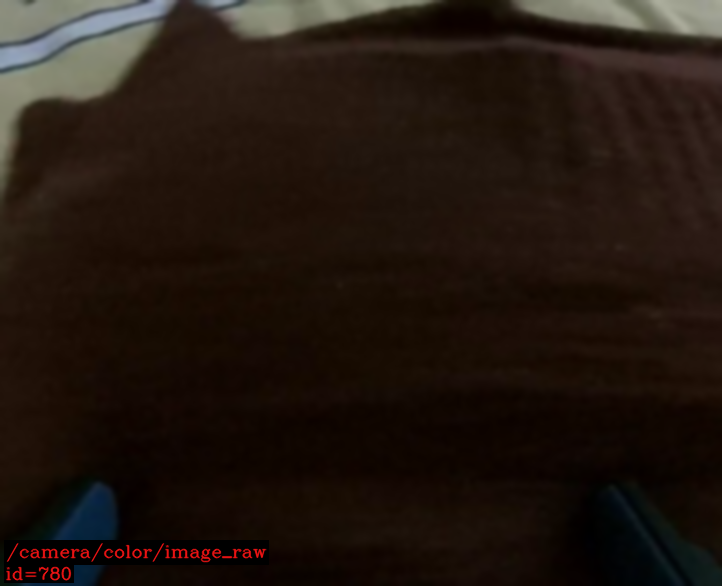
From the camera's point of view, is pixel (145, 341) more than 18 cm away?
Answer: No.
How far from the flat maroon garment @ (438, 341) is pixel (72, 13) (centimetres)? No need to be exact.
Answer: 29 cm.
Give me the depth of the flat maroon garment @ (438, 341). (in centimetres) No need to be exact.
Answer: 12 cm.
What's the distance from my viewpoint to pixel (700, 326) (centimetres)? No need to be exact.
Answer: 12 cm.
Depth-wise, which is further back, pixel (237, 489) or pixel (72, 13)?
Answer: Pixel (72, 13).
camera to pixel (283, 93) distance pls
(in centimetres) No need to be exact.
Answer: 15 cm.
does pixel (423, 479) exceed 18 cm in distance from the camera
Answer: No.
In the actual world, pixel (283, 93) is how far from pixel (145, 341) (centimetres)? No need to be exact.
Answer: 8 cm.
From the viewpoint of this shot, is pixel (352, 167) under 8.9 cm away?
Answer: No.
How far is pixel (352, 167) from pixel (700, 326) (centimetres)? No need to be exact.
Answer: 9 cm.
